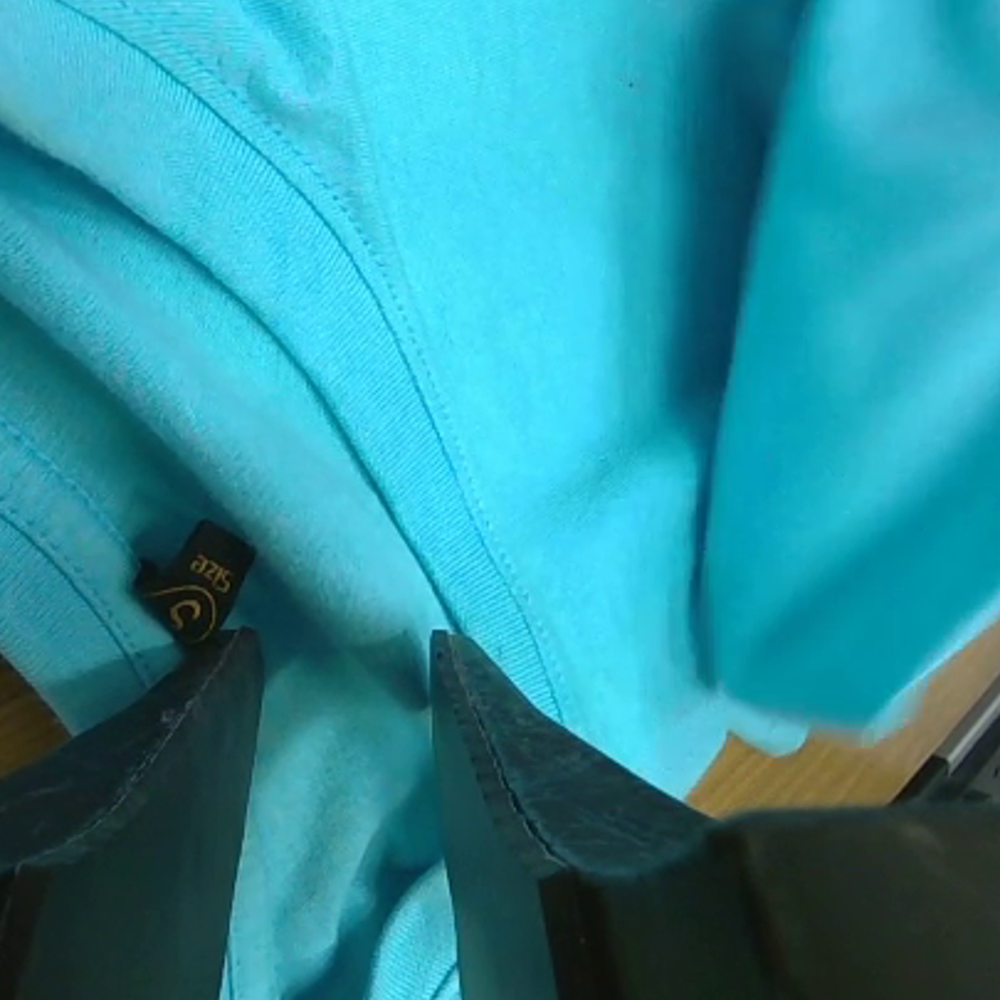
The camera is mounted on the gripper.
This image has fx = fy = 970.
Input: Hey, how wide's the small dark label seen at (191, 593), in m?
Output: 0.015 metres.
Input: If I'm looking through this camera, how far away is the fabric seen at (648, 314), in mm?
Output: 191 millimetres.
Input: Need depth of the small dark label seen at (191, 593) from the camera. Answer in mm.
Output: 132 millimetres.
